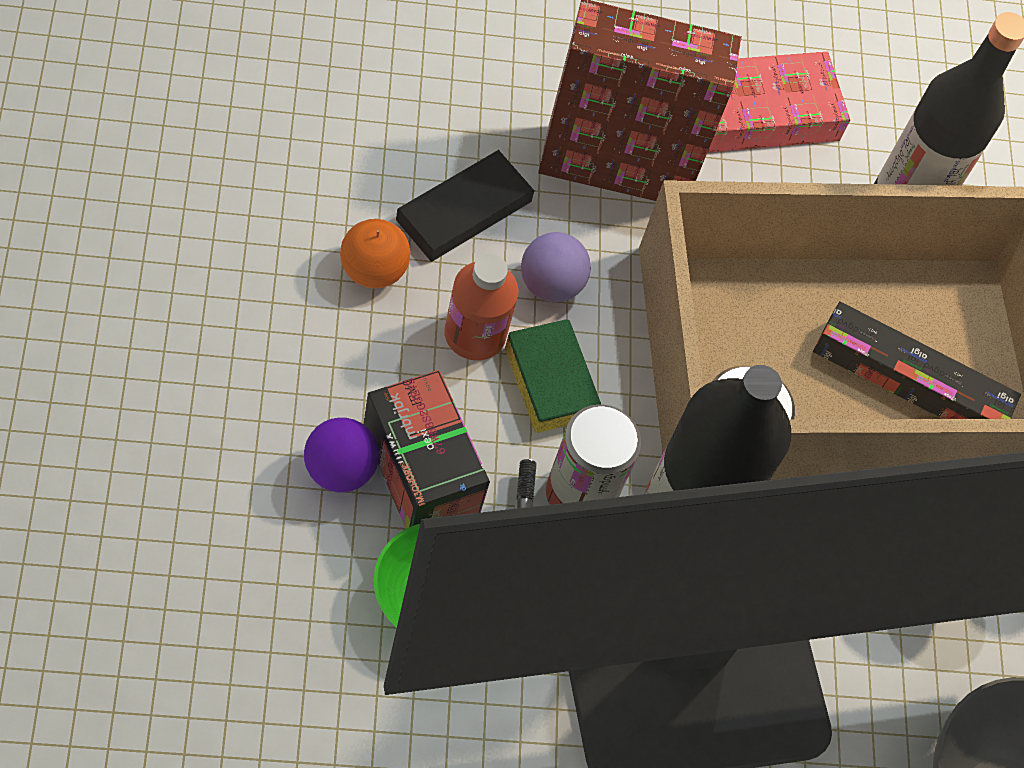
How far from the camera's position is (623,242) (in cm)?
179.6

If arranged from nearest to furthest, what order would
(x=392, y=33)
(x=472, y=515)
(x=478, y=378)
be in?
(x=472, y=515) → (x=478, y=378) → (x=392, y=33)

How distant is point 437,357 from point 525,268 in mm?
118

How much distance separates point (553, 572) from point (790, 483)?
0.181 metres

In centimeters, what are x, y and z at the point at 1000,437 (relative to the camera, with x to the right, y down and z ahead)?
(43.7, 4.8, 162.6)

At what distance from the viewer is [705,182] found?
5.562 feet

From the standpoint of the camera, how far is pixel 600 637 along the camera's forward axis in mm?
1426

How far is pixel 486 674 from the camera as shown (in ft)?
4.792

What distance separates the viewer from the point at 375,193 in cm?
178.4

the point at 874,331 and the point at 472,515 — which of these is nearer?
the point at 472,515

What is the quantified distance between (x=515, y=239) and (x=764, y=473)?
1.471ft

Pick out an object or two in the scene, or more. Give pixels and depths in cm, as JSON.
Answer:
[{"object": "box", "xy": [425, 450], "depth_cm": 158.2}, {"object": "sponge", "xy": [550, 373], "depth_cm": 168.4}]

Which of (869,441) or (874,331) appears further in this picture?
(874,331)

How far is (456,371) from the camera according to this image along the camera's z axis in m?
1.706

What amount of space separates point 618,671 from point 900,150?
0.580 meters

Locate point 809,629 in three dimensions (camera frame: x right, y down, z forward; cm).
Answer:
(24.7, 20.3, 150.6)

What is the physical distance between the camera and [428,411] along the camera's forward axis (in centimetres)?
160.0

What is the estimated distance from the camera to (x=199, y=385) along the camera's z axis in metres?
1.664
